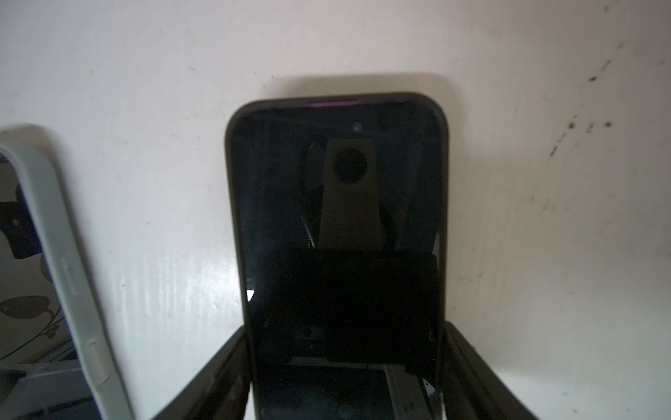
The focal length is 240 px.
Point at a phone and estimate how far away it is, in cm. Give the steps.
Pixel: (334, 302)
Endpoints: (237, 257), (445, 255)
Size in the image = sqrt((445 - 237)^2 + (257 - 255)^2) = 208 px
Real size: about 7.4 cm
Distance = focal length * real size / size in the image = 240 * 7.4 / 208 = 8.5 cm
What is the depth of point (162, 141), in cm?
9.7
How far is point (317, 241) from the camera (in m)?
0.084
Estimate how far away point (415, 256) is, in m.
0.083
